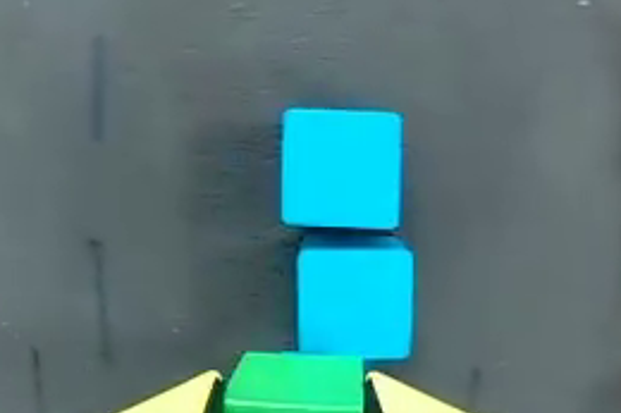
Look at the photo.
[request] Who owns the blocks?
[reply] The photo can't tell that.
[request] what is distance of the cubes at (342, 173) to the camera
A rough figure will do.
[reply] 0.13 meters.
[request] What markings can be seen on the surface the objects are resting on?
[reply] The dark grey surface has some darker streaks and scuff marks on it.
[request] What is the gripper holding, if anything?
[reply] It appears to be holding a green block between its yellow fingers.
[request] 0.056 meters wide hole, the cubes at (342, 173) pass or not
Yes or no?
[reply] Yes.
